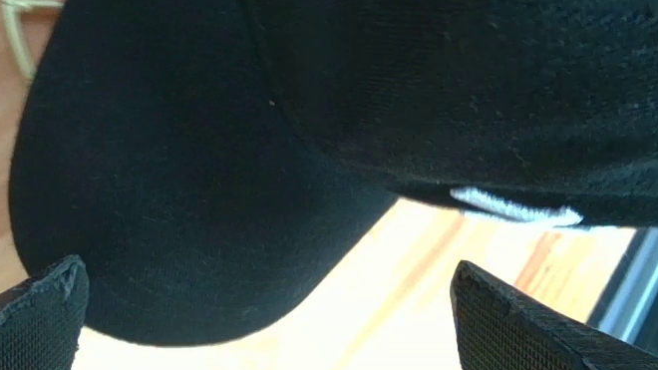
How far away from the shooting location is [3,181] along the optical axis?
0.200 m

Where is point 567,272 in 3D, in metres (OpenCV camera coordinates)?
(0.149, 0.055, 0.420)

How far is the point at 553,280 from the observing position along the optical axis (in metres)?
0.409

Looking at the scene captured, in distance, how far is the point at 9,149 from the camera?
0.202 metres

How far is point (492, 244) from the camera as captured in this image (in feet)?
1.213

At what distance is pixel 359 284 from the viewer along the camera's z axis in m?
0.300

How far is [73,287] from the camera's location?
135mm

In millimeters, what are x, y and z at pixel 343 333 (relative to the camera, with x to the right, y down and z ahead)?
(6, 66, 290)

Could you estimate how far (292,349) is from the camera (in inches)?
10.63

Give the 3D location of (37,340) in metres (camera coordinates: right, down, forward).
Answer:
(-0.054, 0.029, 0.114)

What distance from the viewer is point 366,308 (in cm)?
30.1

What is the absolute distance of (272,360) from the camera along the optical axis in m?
0.262

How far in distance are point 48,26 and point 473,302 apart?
0.168 metres
